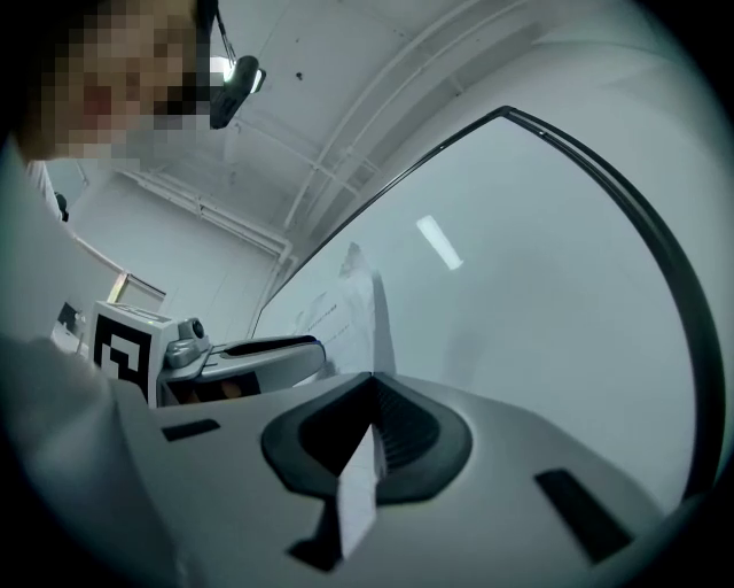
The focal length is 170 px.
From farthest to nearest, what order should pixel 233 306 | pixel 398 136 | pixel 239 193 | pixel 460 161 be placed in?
pixel 239 193 > pixel 233 306 > pixel 398 136 > pixel 460 161

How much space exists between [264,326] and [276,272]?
1.77 metres

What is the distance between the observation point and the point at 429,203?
172 mm

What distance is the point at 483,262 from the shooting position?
10.4 cm

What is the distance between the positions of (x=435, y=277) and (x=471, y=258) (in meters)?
0.03

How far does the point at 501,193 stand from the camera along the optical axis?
0.11m

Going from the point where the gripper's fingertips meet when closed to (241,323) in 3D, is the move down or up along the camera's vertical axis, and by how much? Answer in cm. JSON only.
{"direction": "down", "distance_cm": 33.6}

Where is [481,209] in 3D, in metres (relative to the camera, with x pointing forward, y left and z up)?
(0.119, -0.090, 0.065)

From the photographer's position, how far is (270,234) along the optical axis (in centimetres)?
194.7

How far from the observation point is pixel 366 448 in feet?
0.39

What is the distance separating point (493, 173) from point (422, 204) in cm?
8.1

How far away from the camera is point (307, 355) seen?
0.447 ft

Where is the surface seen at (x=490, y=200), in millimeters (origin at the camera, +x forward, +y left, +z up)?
(115, -98, 72)

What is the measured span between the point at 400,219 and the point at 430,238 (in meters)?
0.07

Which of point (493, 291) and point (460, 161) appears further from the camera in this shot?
point (460, 161)

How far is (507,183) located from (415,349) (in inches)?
6.01

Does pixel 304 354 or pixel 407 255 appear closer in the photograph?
pixel 304 354

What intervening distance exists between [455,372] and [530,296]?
60 millimetres

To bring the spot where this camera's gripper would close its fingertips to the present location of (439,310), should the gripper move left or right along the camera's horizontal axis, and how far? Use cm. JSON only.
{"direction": "right", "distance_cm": 5.6}

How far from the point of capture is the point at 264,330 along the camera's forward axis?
0.61 metres

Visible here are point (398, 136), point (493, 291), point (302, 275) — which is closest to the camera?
point (493, 291)

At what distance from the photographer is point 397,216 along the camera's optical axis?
8.30 inches

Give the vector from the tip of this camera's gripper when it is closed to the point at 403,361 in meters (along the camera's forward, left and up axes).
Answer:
(0.015, -0.032, 0.000)

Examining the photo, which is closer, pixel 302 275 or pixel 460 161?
pixel 460 161

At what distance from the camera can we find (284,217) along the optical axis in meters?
2.35

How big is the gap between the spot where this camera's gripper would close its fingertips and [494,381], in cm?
8.0

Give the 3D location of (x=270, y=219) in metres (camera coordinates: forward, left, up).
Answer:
(2.186, 1.424, 0.999)
